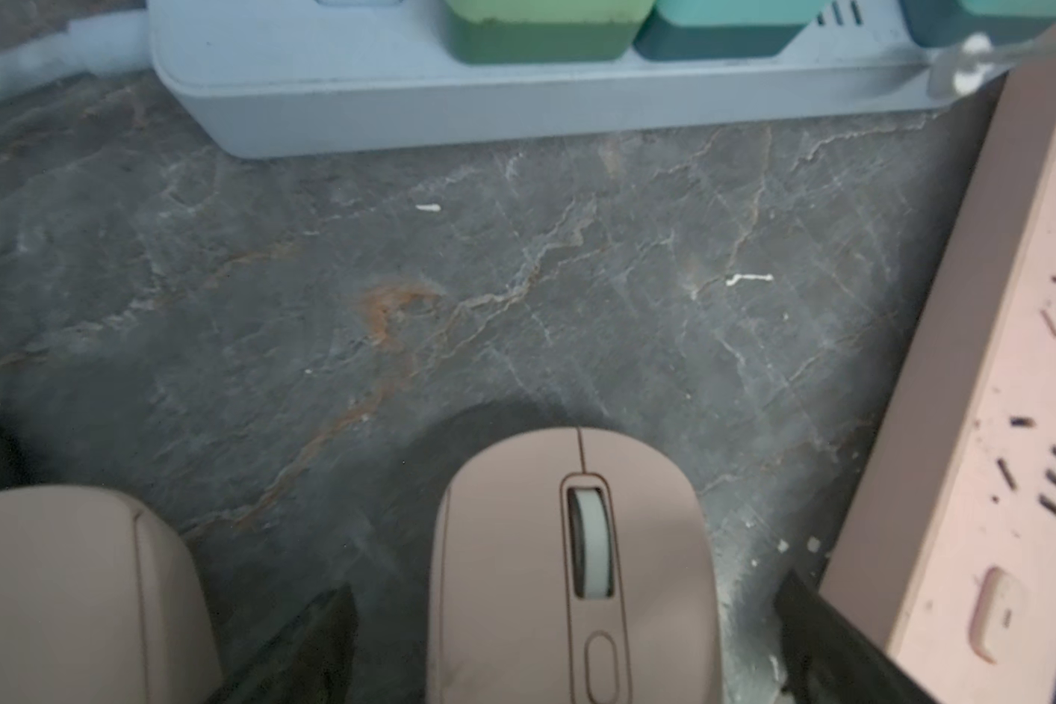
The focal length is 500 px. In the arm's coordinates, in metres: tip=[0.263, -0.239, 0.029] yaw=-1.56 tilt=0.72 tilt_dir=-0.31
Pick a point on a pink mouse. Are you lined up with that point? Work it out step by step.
Pink mouse: at (573, 597)
Where the gripper would land if lowered straight down: (563, 610)
Offset right in the image ≈ 0.001 m
Offset up in the image ≈ 0.004 m
Image right, in the arm's axes = (cos(yaw), sin(yaw)) = (cos(-1.56), sin(-1.56)) = (0.011, -1.000)
Image up, in the arm's axes = (-sin(yaw), cos(yaw)) = (1.000, 0.011)
Move = offset right · image right + offset up · image up = 0.001 · (0.011, -1.000) + 0.004 · (1.000, 0.011) = (0.004, -0.001) m
Target = tip + move = (0.263, -0.239) + (0.004, -0.001) = (0.267, -0.240) m
Length of the move = √(0.004² + (-0.001)²) = 0.004 m
Lined up (within 0.02 m)? 0.004 < 0.02, so yes
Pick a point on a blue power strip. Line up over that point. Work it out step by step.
Blue power strip: at (550, 100)
Where the gripper would land if lowered straight down: (563, 610)
Offset right in the image ≈ -0.001 m
Offset up in the image ≈ 0.103 m
Image right, in the arm's axes = (cos(yaw), sin(yaw)) = (cos(-1.56), sin(-1.56)) = (0.011, -1.000)
Image up, in the arm's axes = (-sin(yaw), cos(yaw)) = (1.000, 0.011)
Move = offset right · image right + offset up · image up = -0.001 · (0.011, -1.000) + 0.103 · (1.000, 0.011) = (0.103, 0.002) m
Target = tip + move = (0.263, -0.239) + (0.103, 0.002) = (0.366, -0.237) m
Length of the move = √(0.103² + 0.002²) = 0.103 m
Already lined up (within 0.02 m)? 0.103 ≥ 0.02, so no
